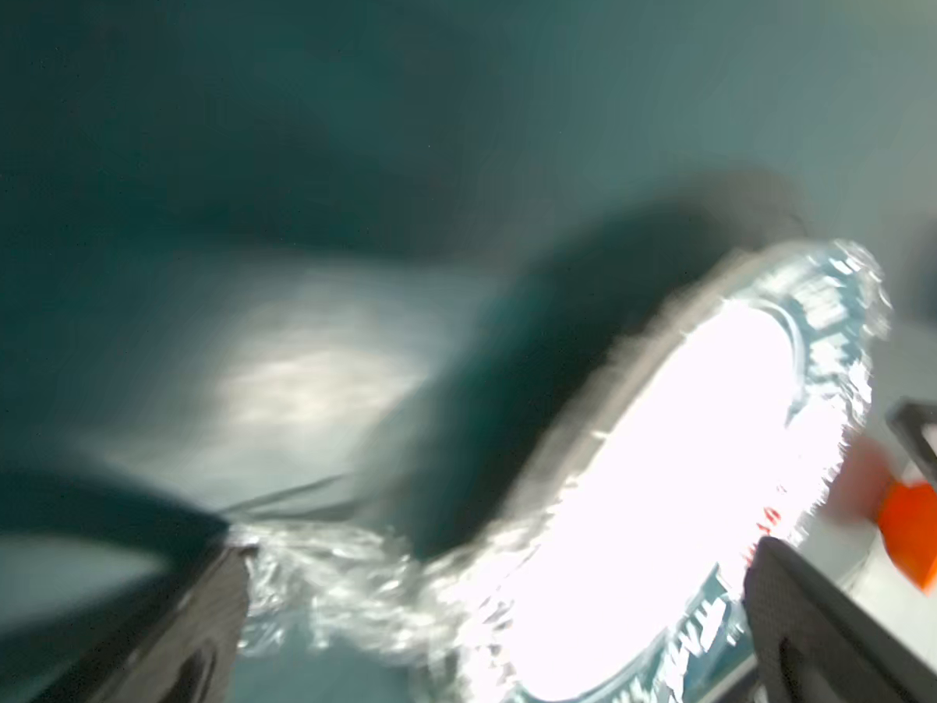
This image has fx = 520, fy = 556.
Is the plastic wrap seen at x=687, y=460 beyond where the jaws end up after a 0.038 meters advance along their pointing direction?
Yes

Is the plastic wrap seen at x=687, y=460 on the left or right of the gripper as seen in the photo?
right

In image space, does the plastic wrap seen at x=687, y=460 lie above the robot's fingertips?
Yes

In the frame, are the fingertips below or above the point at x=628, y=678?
Above

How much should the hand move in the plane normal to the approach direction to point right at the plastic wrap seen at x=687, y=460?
0.064 meters to the right, 0.042 meters down

